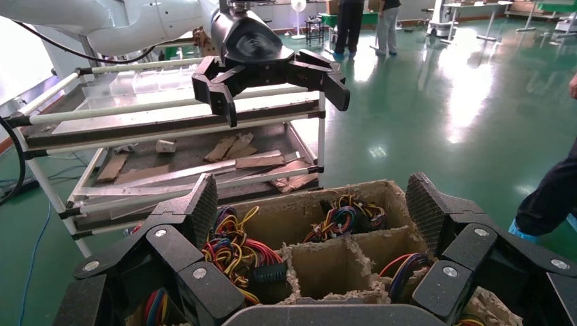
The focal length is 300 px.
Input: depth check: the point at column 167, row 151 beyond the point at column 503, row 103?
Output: no
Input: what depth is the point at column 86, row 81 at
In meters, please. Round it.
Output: 1.4 m
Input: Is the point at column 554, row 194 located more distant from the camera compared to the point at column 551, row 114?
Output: no
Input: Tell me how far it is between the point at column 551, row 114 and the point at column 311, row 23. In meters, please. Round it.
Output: 4.3 m
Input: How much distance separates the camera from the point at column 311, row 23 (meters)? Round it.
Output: 5.9 m
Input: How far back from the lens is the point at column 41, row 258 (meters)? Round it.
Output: 1.6 m
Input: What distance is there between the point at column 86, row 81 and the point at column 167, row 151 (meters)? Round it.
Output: 0.5 m
